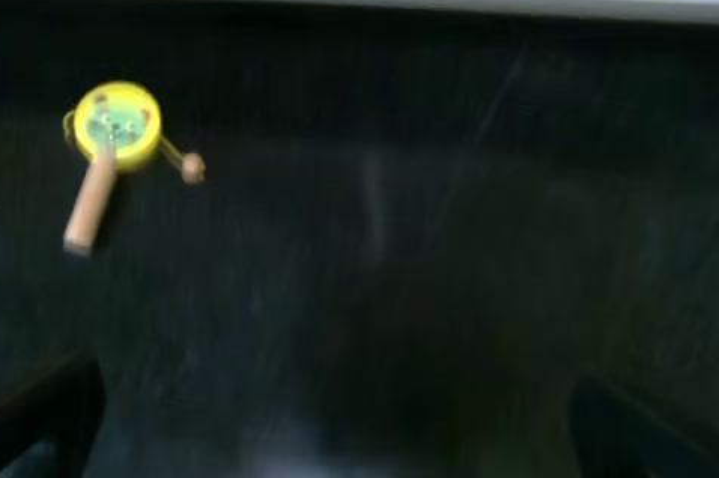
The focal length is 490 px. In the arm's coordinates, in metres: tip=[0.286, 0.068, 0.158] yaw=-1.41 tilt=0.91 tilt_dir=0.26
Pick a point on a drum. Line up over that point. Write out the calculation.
Drum: at (113, 133)
Spot straight below the gripper: (374, 399)
Error right in the image ≈ -0.150 m
Error up in the image ≈ 0.142 m
Image right, in the arm's axes = (cos(yaw), sin(yaw)) = (cos(-1.41), sin(-1.41)) = (0.160, -0.987)
Image up, in the arm's axes = (-sin(yaw), cos(yaw)) = (0.987, 0.160)
Move = error right × image right + error up × image up = -0.150 × (0.160, -0.987) + 0.142 × (0.987, 0.160) = (0.116, 0.171) m
Goal = tip + move = (0.286, 0.068) + (0.116, 0.171) = (0.402, 0.239) m
Length of the move = √(0.116² + 0.171²) = 0.207 m
Lined up before moving (within 0.02 m)? 0.207 ≥ 0.02, so no
